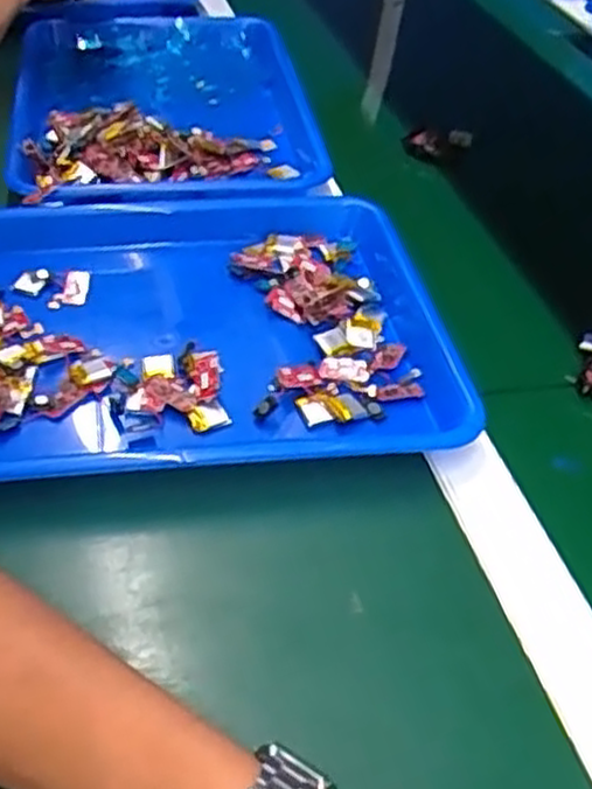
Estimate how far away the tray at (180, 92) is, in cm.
78.0
